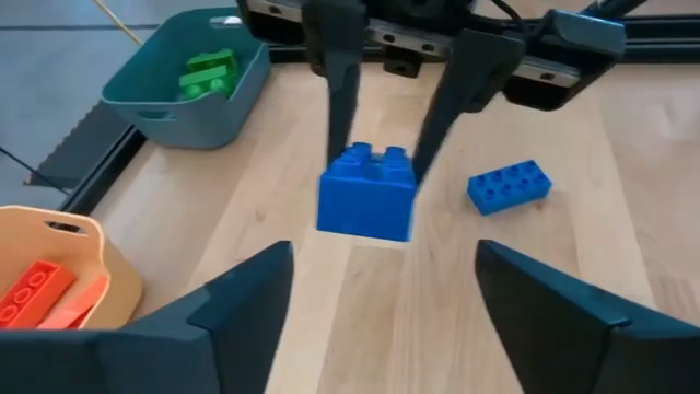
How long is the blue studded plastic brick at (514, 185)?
~6.5 cm.
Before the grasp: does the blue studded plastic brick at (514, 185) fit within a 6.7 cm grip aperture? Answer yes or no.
Yes.
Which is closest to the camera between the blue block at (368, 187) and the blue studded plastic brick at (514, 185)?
The blue block.
